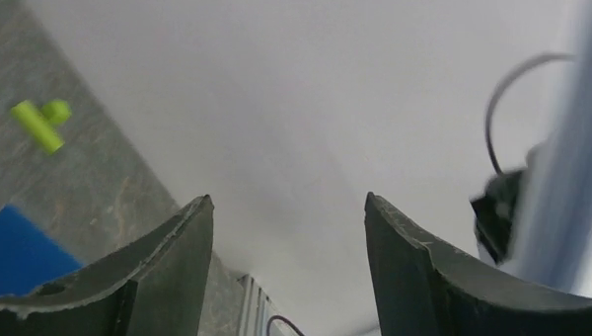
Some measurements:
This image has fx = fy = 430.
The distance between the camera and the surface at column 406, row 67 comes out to 31.4in.
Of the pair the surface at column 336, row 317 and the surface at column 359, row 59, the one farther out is the surface at column 336, row 317.
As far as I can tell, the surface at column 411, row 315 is 3.5in from the camera.
